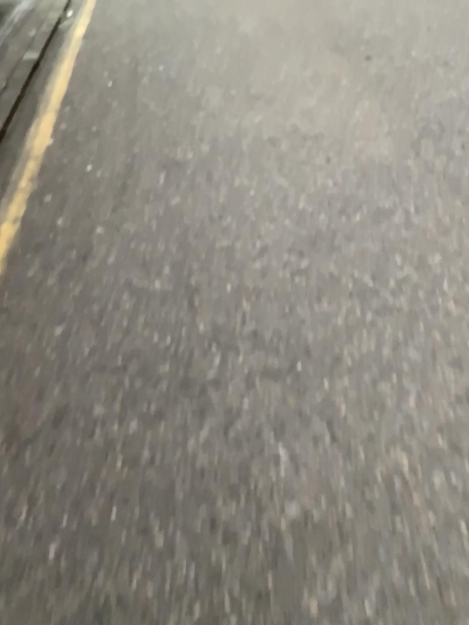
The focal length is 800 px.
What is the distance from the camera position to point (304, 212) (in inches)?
113

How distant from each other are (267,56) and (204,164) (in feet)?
4.97

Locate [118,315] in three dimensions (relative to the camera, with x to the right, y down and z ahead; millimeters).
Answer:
(-358, 10, 2503)

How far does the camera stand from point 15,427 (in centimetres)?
215

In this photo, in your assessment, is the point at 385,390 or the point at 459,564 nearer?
the point at 459,564

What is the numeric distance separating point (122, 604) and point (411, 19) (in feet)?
13.6

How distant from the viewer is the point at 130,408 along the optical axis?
2113 mm

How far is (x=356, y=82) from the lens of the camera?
157 inches

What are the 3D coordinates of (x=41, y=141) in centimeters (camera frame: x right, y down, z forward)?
(-99, -88, 409)

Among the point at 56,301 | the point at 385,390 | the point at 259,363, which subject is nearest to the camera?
the point at 385,390

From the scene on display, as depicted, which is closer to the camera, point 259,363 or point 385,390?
point 385,390

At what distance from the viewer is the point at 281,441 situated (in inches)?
74.5

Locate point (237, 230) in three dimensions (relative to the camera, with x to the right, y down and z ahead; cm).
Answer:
(1, -29, 284)

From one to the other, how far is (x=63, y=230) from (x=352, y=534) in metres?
1.91

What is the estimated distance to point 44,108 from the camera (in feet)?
15.0

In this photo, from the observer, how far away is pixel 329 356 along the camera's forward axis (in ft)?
6.98

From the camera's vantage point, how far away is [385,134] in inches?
132

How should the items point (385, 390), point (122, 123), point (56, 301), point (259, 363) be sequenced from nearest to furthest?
point (385, 390) → point (259, 363) → point (56, 301) → point (122, 123)

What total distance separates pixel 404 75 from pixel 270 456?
8.91 feet

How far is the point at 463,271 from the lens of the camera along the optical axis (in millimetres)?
2352

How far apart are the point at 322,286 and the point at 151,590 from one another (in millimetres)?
1105

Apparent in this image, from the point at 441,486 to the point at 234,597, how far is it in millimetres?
484
